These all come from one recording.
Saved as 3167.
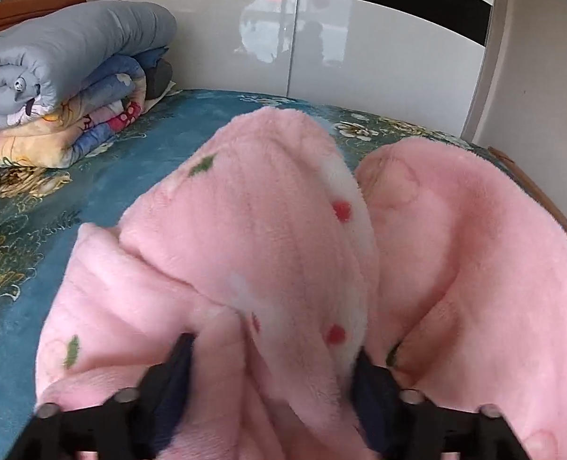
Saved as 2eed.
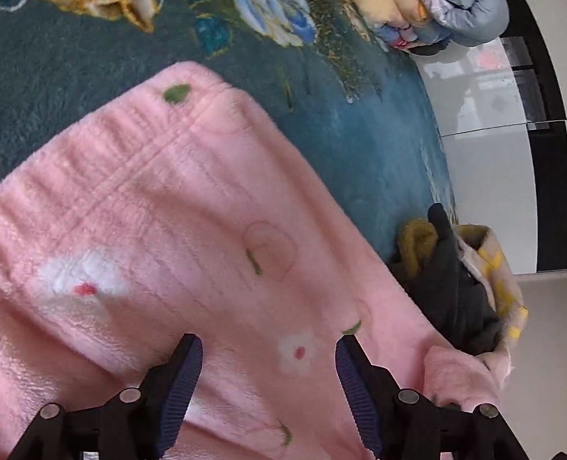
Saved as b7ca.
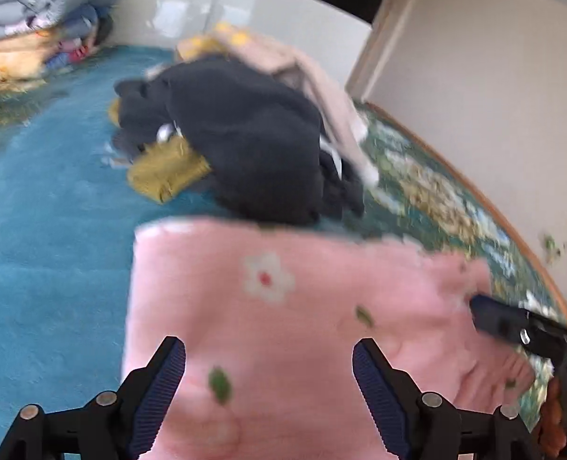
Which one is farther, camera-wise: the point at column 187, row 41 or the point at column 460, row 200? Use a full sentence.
Of the point at column 187, row 41 and the point at column 460, row 200, the more distant from the viewpoint is the point at column 460, row 200.
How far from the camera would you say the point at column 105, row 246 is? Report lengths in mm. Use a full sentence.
Relative to the camera, the point at column 105, row 246 sits at a depth of 242 mm.
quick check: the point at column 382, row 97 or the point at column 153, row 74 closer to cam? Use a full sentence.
Comparing how far the point at column 382, row 97 and the point at column 153, row 74 are from the camera, the nearer is the point at column 153, row 74.
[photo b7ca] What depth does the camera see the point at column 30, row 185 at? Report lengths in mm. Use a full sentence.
The camera sees the point at column 30, row 185 at a depth of 257 mm.
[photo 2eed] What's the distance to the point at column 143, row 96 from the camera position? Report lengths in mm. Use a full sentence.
Seen from the camera, the point at column 143, row 96 lies at a depth of 109 mm.
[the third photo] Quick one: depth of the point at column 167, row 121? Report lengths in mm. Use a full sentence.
The point at column 167, row 121 sits 326 mm from the camera.
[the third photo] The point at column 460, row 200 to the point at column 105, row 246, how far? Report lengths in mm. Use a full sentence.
Measured point to point, the point at column 460, row 200 and the point at column 105, row 246 are 909 mm apart.
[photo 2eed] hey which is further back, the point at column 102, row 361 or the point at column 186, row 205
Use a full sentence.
Of the two, the point at column 102, row 361 and the point at column 186, row 205, the farther is the point at column 186, row 205.
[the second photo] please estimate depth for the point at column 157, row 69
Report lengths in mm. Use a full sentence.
Along the camera's viewing axis, the point at column 157, row 69 is 140 mm out.
